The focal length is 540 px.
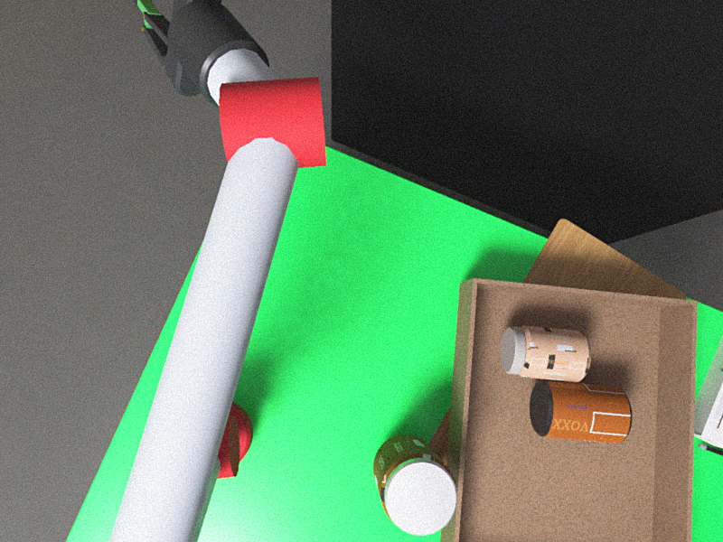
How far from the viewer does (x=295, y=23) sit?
5.602 ft

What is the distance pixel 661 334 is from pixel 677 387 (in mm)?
80

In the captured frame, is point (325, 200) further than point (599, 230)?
No

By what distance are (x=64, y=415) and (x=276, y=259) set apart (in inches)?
45.00

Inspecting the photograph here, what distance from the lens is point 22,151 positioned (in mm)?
1617

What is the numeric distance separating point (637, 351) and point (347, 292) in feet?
1.390

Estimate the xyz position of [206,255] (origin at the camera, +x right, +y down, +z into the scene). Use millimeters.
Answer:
(-112, -11, 391)

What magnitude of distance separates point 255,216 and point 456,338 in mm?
441

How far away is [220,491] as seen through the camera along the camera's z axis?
73.0 centimetres

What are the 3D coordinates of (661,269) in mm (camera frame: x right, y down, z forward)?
(934, -4, 1687)

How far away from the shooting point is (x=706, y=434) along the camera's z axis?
0.736m

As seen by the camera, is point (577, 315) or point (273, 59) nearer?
point (577, 315)

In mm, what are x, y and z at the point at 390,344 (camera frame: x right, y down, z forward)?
(41, 104, 764)

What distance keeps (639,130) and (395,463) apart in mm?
745

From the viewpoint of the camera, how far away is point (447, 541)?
695 mm

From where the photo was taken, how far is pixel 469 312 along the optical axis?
704 millimetres

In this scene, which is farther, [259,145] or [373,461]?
[373,461]

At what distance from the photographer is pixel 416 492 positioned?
0.603m

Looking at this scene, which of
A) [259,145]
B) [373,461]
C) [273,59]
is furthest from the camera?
[273,59]

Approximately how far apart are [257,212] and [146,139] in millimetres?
1415

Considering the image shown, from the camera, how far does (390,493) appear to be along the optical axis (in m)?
0.602

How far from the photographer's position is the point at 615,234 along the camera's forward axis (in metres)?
1.492

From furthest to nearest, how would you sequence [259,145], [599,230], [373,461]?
[599,230], [373,461], [259,145]
